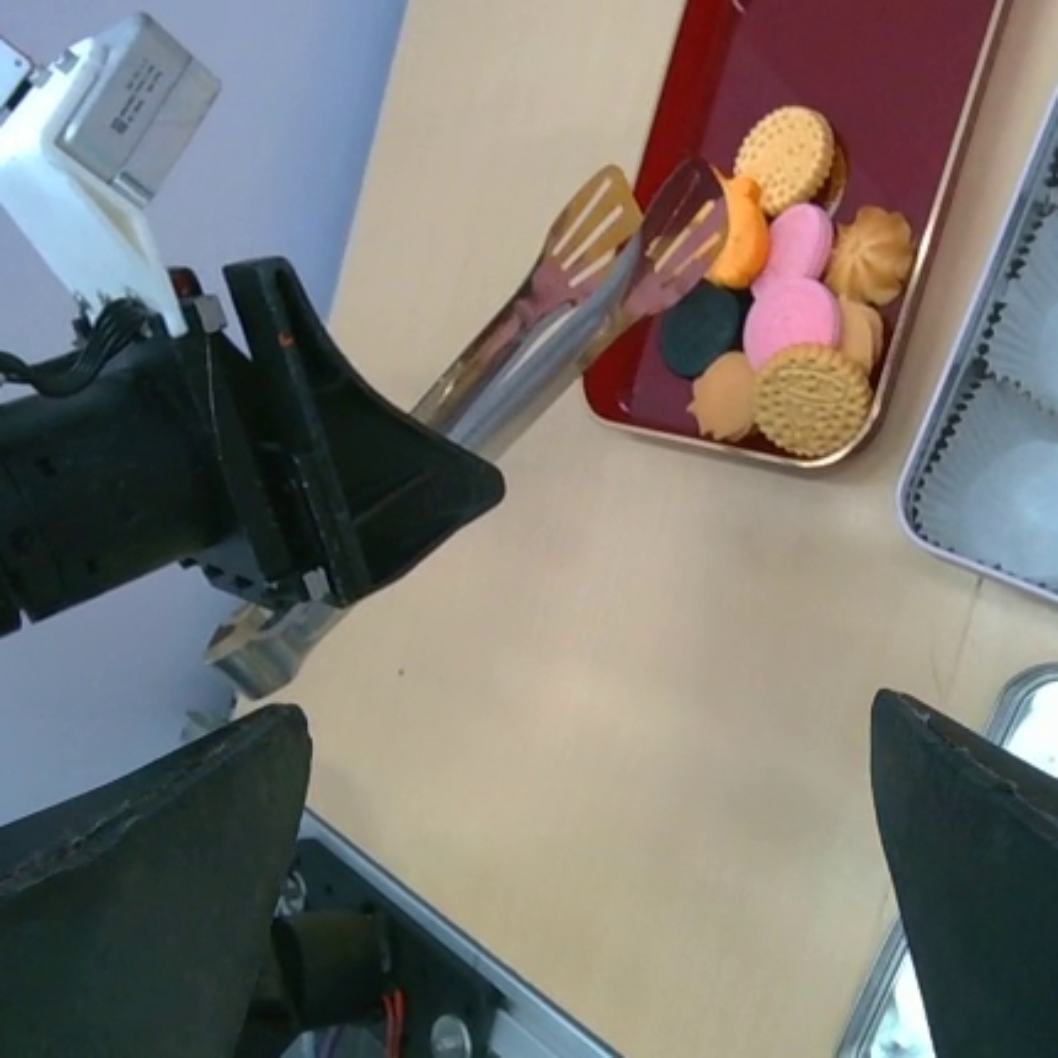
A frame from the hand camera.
> If someone blew on the red tray at pixel (891,67) from the side facing the middle of the photo, which way would it drift in the image, right or left?
right
> After a vertical flip (top swapped with bottom), which half of the image would the orange cookie at pixel (788,153) be in, right or left?
right
